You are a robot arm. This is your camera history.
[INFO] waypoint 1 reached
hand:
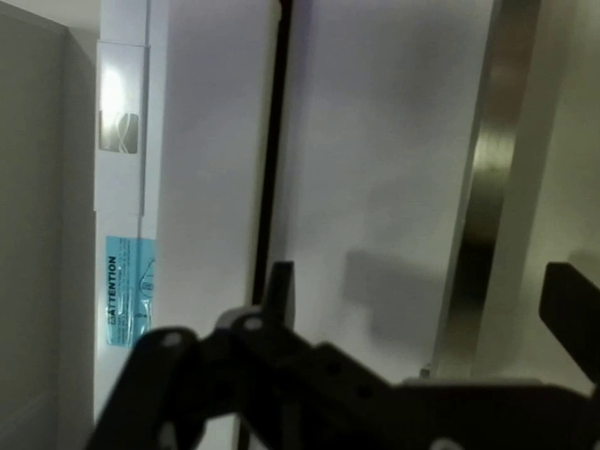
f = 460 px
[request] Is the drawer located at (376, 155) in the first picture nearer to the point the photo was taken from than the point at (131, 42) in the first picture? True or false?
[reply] true
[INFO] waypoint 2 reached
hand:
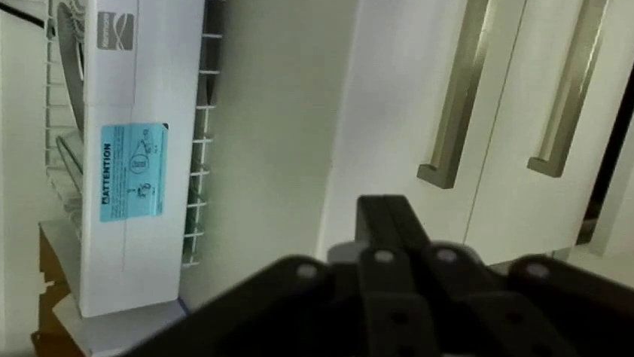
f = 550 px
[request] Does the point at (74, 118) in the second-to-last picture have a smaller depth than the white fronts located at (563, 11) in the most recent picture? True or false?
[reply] false
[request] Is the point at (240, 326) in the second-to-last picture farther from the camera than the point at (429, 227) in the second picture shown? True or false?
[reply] false
